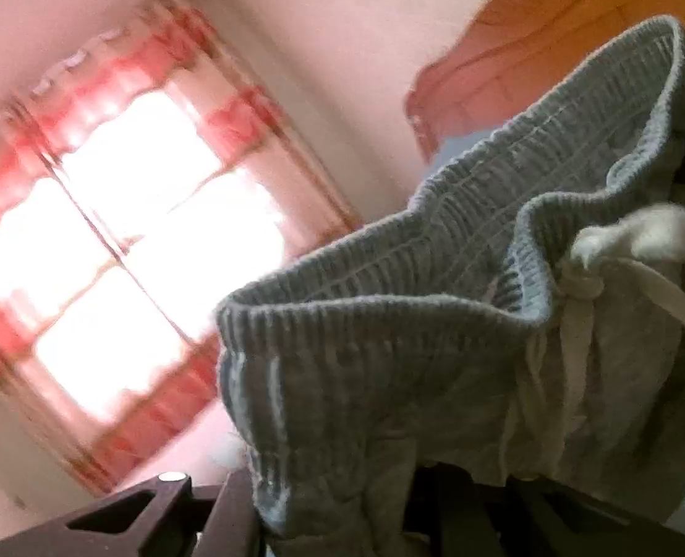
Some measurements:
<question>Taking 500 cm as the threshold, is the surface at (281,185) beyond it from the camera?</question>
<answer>no</answer>
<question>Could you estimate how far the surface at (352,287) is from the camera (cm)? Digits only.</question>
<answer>9.8</answer>
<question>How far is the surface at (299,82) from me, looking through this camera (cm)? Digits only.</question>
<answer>250.7</answer>
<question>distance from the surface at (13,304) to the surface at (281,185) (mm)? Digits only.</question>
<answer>1625</answer>
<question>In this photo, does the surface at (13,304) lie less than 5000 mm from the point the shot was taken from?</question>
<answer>yes</answer>
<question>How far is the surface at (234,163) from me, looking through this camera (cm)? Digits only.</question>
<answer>240.0</answer>
